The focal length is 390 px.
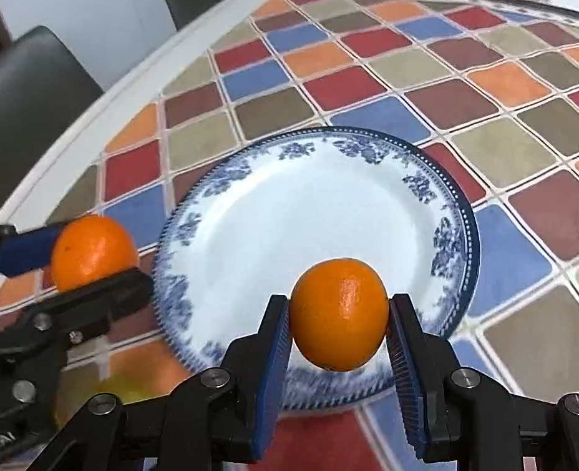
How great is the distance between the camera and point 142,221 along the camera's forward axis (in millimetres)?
312

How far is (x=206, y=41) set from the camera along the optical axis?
51.0cm

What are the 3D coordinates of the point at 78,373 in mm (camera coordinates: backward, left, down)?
(-240, 156, 103)

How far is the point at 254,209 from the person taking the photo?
0.933 feet

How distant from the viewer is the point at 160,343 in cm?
24.1

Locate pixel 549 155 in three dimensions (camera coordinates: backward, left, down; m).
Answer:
(-0.255, -0.209, -0.062)

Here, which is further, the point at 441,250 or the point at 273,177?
the point at 273,177

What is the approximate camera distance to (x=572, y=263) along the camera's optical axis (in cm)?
20.1

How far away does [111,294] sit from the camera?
125 mm

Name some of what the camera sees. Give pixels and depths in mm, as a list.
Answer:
- plate (240,210): 287 mm

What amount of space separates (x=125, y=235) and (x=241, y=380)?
0.092 m

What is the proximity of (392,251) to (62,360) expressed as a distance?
0.644 feet

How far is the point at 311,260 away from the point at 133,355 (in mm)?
139

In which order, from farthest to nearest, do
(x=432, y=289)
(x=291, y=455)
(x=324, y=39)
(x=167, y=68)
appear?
(x=167, y=68)
(x=324, y=39)
(x=432, y=289)
(x=291, y=455)

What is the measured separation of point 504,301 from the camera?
0.665 ft

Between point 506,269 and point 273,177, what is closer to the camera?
point 506,269

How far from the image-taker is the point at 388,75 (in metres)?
0.360

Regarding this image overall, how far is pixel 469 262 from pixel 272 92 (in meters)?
0.270
